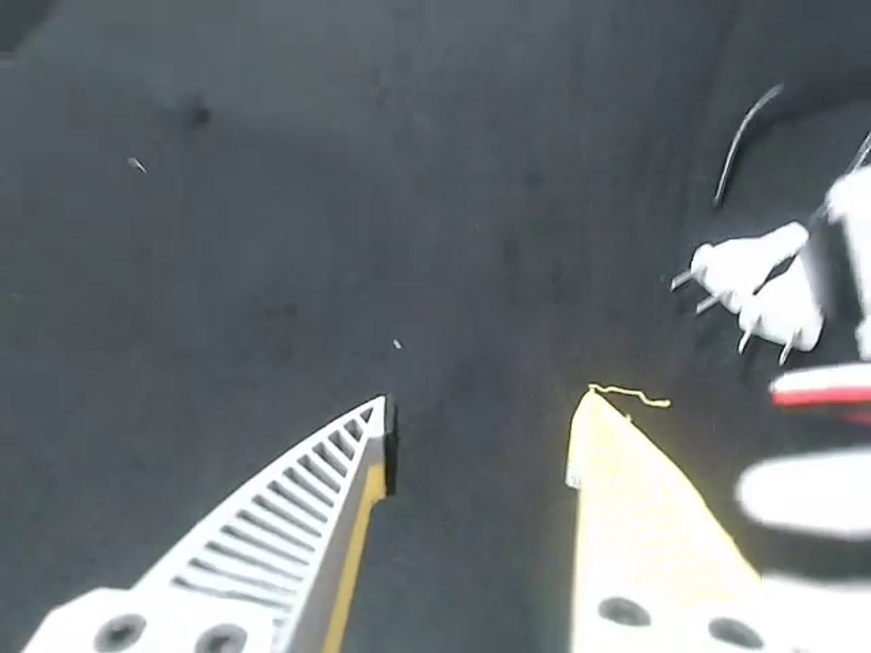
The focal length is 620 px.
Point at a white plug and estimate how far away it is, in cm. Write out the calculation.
Pixel: (781, 313)
Opposite edges: (759, 290), (810, 350)
Apparent size = sqrt((810 - 759)^2 + (350 - 290)^2) = 79 px
Actual size ≈ 2.6 cm
Depth = focal length * actual size / apparent size = 620 * 2.6 / 79 = 20.4 cm
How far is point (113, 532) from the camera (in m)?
0.241
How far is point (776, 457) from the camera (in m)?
0.204
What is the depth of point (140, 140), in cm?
32.8
